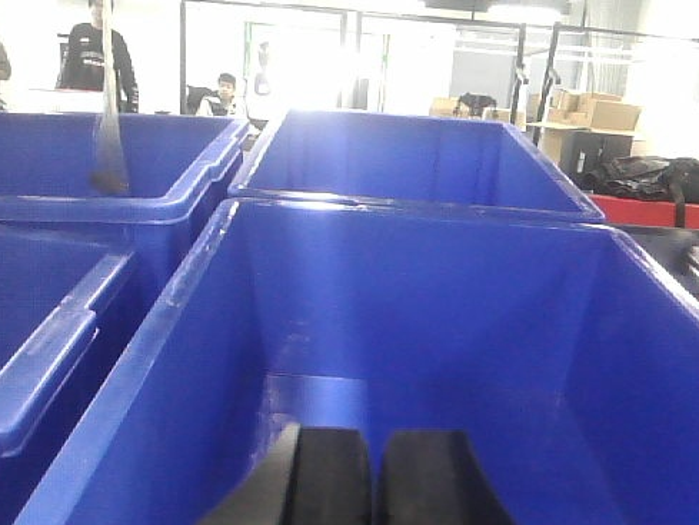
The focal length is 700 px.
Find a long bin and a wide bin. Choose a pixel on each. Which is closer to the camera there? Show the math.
Long bin: at (659, 465), depth ≈ 48.4 cm
Wide bin: at (348, 158), depth ≈ 104.5 cm
Comparison: 48.4 < 104.5
Closer: long bin
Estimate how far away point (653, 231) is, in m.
1.211
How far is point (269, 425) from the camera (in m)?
0.597
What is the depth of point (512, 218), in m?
0.627
